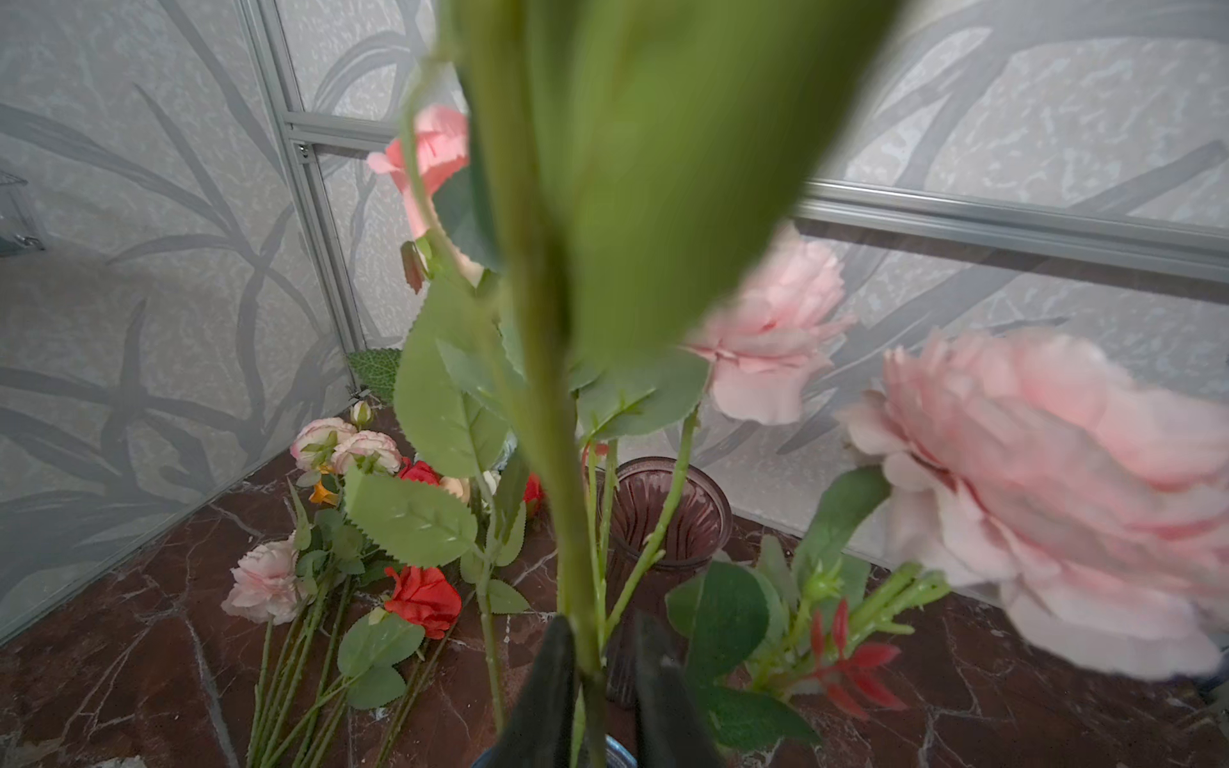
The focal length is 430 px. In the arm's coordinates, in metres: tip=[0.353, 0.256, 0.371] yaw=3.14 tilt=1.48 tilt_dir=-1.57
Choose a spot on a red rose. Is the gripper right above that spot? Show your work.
Red rose: pixel (424, 601)
Going straight down, the gripper lands: below the picture
Gap right in the picture ≈ -0.153 m
Gap up in the picture ≈ 0.197 m
Picture right, in the arm's axes = (cos(yaw), sin(yaw)) = (cos(3.14), sin(3.14)) = (-1.000, 0.002)
Picture up, in the arm's axes = (-sin(yaw), cos(yaw)) = (-0.002, -1.000)
Move = gap right × picture right + gap up × picture up = -0.153 × (-1.000, 0.002) + 0.197 × (-0.002, -1.000) = (0.153, -0.197) m
Target = tip + move = (0.353, 0.256) + (0.153, -0.197) = (0.506, 0.059) m
Distance to move = √(0.153² + (-0.197)²) = 0.249 m
Lined up (within 0.02 m)? 0.249 ≥ 0.02, so no
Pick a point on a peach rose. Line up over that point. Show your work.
Peach rose: pixel (762, 340)
Going straight down, the gripper lands: below the picture
Gap right in the picture ≈ 0.043 m
Gap up in the picture ≈ 0.046 m
Picture right, in the arm's axes = (cos(yaw), sin(yaw)) = (cos(3.14), sin(3.14)) = (-1.000, 0.002)
Picture up, in the arm's axes = (-sin(yaw), cos(yaw)) = (-0.002, -1.000)
Move = gap right × picture right + gap up × picture up = 0.043 × (-1.000, 0.002) + 0.046 × (-0.002, -1.000) = (-0.043, -0.046) m
Target = tip + move = (0.353, 0.256) + (-0.043, -0.046) = (0.310, 0.210) m
Distance to move = √((-0.043)² + (-0.046)²) = 0.063 m
Lined up before the move (within 0.02 m)? 0.063 ≥ 0.02, so no
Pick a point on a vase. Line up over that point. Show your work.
Vase: pixel (701, 526)
Going straight down, the gripper lands: below the picture
Gap right in the picture ≈ 0.087 m
Gap up in the picture ≈ 0.173 m
Picture right, in the arm's axes = (cos(yaw), sin(yaw)) = (cos(3.14), sin(3.14)) = (-1.000, 0.002)
Picture up, in the arm's axes = (-sin(yaw), cos(yaw)) = (-0.002, -1.000)
Move = gap right × picture right + gap up × picture up = 0.087 × (-1.000, 0.002) + 0.173 × (-0.002, -1.000) = (-0.087, -0.173) m
Target = tip + move = (0.353, 0.256) + (-0.087, -0.173) = (0.266, 0.083) m
Distance to move = √((-0.087)² + (-0.173)²) = 0.194 m
Lined up before the move (within 0.02 m)? 0.194 ≥ 0.02, so no
